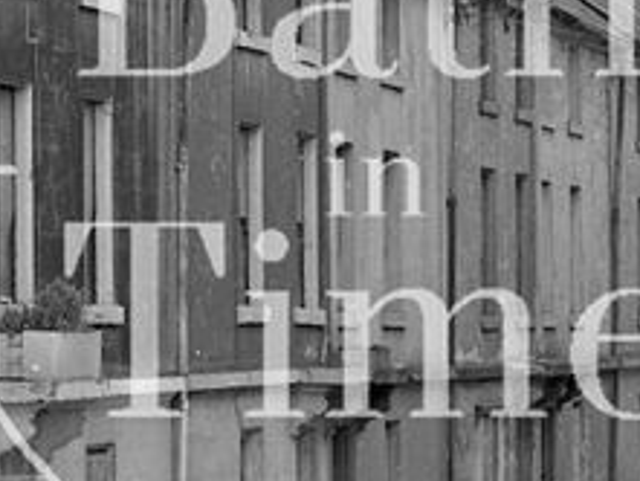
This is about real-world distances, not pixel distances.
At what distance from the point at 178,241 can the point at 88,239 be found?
208 cm

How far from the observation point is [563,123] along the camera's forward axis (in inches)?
1846

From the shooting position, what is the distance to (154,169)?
98.6 feet

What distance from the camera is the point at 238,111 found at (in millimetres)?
32443

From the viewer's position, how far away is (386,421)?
37301 mm

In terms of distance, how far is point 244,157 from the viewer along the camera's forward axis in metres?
33.0

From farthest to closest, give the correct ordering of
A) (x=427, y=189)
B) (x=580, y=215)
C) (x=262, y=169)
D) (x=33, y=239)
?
(x=580, y=215) → (x=427, y=189) → (x=262, y=169) → (x=33, y=239)

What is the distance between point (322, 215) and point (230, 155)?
329cm

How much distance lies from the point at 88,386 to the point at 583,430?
2115cm

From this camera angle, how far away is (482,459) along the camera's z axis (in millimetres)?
41881

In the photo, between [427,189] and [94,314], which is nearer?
[94,314]

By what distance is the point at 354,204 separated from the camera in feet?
119

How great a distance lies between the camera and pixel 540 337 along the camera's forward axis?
45377 mm

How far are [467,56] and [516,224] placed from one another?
3576 millimetres

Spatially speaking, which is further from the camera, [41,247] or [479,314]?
[479,314]

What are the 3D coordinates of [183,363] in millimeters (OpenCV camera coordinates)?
(-1340, 1212, 30606)

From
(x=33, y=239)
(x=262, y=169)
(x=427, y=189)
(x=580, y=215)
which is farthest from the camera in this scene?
(x=580, y=215)

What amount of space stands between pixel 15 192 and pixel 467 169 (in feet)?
49.0

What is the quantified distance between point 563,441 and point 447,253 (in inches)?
282

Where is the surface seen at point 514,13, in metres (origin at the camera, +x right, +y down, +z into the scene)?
(2.75, -3.22, 43.89)

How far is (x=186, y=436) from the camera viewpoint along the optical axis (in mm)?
30724

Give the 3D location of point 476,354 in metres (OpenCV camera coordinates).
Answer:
(2.10, 1.54, 41.65)
